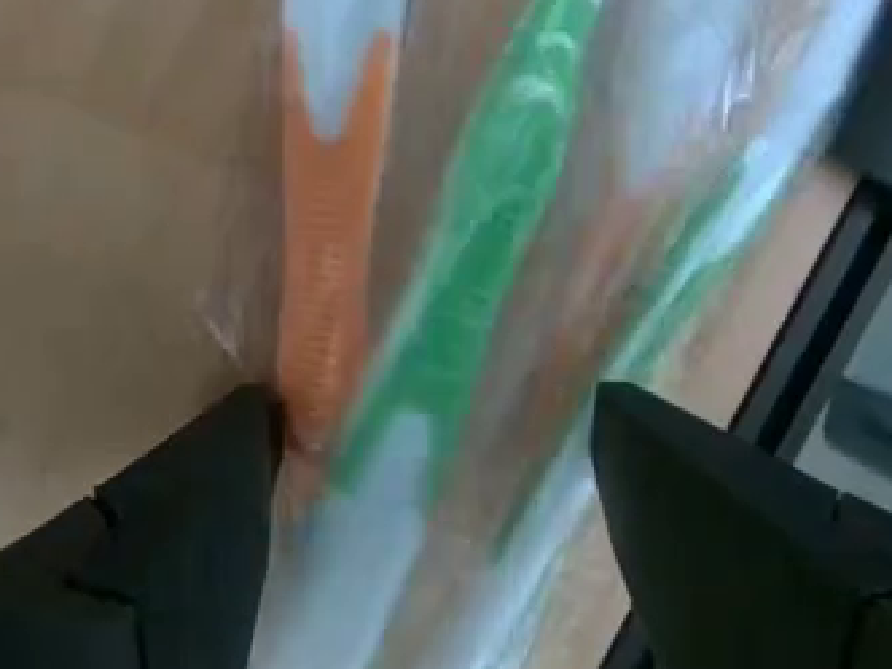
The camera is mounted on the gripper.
How far must the end effector travel sideways and vertically to aim directly at the toothbrush near column 331, row 264, in centimeters?
Answer:
left 1.2, up 1.7
In gripper-forward terms, how far away is the toothbrush near column 331, row 264 from the tips, in centimeters? Digits only.
Answer:
0.9
